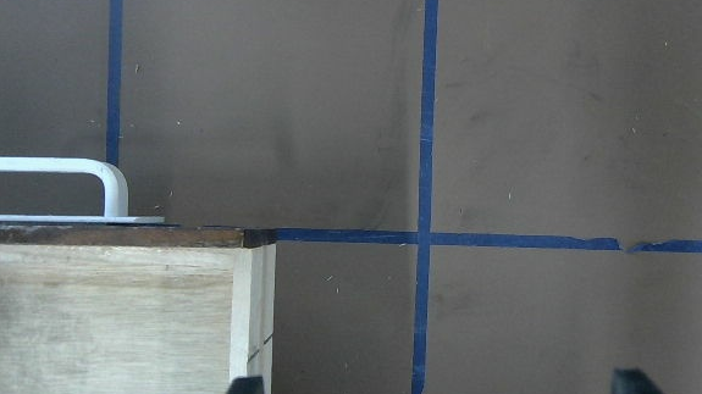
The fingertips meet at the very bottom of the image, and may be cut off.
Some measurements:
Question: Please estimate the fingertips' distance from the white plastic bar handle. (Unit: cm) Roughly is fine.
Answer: 22

